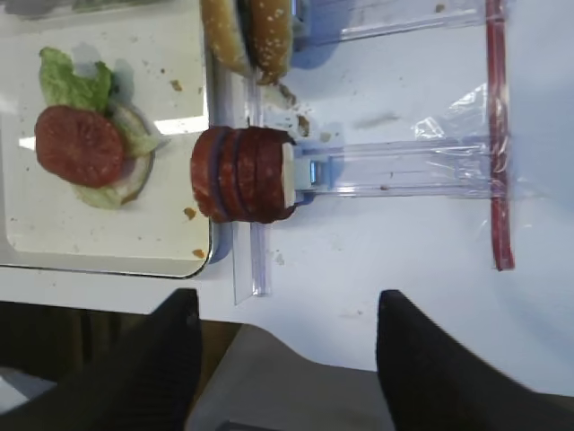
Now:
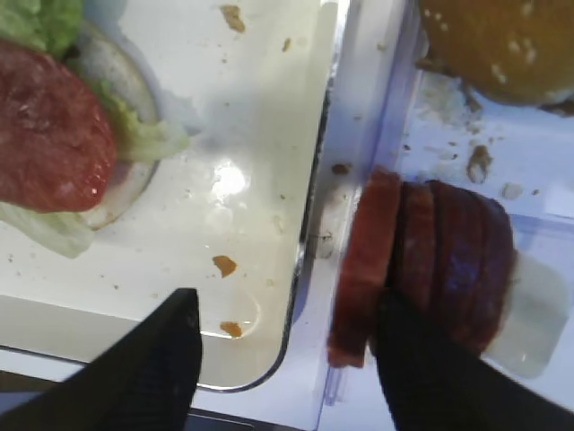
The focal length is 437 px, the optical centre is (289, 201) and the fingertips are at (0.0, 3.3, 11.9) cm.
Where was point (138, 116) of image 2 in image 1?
[133, 133]
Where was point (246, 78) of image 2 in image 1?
[185, 111]
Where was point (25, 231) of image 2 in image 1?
[90, 201]
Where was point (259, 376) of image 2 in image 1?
[201, 266]
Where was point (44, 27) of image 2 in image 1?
[94, 102]
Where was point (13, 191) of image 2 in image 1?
[84, 179]
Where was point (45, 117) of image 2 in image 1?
[94, 138]
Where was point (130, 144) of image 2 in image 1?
[131, 147]
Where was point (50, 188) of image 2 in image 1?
[98, 172]
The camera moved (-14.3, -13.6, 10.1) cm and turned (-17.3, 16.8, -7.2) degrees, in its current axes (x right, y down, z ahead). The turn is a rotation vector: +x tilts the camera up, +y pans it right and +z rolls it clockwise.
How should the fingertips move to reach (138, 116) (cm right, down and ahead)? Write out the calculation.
In image 1: (133, 133)
Lens distortion: small
With the camera's turn undone = (133, 133) rotated by (17.3, -16.8, 7.2) degrees = (-43, -78)
Shift in y = -78 − 116 = -194 px
Pixels from centre = -78 − 201 = -279 px
Depth = (focal length × move down − pixels from centre × move ahead) / shift = (437 × (-13.6) − (-279) × 10.1) / (-194) = (-5943.2 − (-2817.9)) / (-194) = -3125.3 / (-194) = 16.1 cm
Right of the camera = (x − centre x) × depth / focal length = (138 − 289) × 16.1 / 437 = -5.6 cm
Down from the camera = (y − centre y) × depth / focal length = (116 − 201) × 16.1 / 437 = -3.1 cm
Offset = (right, down, depth) − fingertips = (-5.6, -3.1, 16.1) − (0.0, 3.3, 11.9) = (-5.6, -6.4, 4.2) cm
Would the fingertips close on that exact spot? no
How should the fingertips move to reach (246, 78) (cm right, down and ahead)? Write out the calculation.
In image 1: (185, 111)
Lens distortion: small
With the camera's turn undone = (185, 111) rotated by (17.3, -16.8, 7.2) degrees = (34, -91)
Shift in x = 34 − 246 = -212 px
Pixels from centre = 34 − 289 = -255 px
Depth = (focal length × move right − pixels from centre × move ahead) / shift = (437 × (-14.3) − (-255) × 10.1) / (-212) = (-6249.1 − (-2575.5)) / (-212) = -3673.6 / (-212) = 17.3 cm
Right of the camera = (x − centre x) × depth / focal length = (246 − 289) × 17.3 / 437 = -1.7 cm
Down from the camera = (y − centre y) × depth / focal length = (78 − 201) × 17.3 / 437 = -4.9 cm
Offset = (right, down, depth) − fingertips = (-1.7, -4.9, 17.3) − (0.0, 3.3, 11.9) = (-1.7, -8.2, 5.4) cm
Would the fingertips close on that exact spot? no
